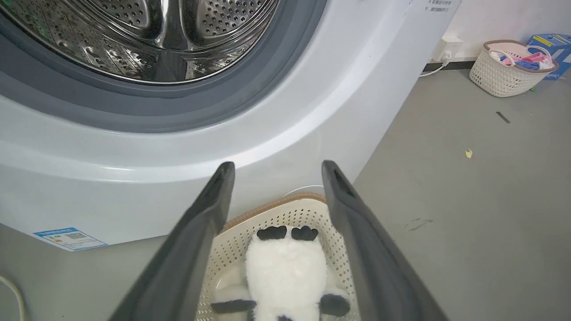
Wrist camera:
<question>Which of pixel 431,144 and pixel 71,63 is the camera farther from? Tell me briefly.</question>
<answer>Probably pixel 431,144.</answer>
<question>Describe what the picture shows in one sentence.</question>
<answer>A gripper reaches towards a fluffy black-and-white plush item in a basket in front of a white washing machine, with another basket in the background.</answer>
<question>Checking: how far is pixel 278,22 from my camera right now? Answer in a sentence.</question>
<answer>The camera is 0.227 m from pixel 278,22.</answer>
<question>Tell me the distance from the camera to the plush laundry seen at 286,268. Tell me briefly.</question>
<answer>Maybe 0.355 m.</answer>
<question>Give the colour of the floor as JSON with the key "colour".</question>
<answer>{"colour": "grey"}</answer>
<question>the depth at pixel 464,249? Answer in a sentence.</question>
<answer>That's 0.507 m.</answer>
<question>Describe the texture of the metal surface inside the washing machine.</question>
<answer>Shiny, with many small holes</answer>
